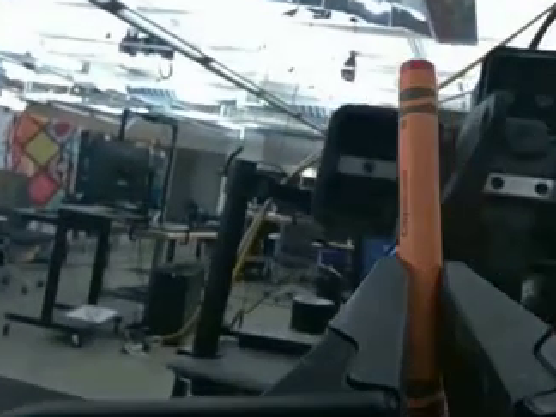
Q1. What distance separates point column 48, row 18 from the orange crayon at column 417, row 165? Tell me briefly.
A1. Straight line: 6.35 m.

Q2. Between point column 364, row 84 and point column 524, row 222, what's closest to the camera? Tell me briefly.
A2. It looks like point column 524, row 222 is nearer.

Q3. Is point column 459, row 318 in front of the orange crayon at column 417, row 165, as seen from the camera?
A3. Yep.

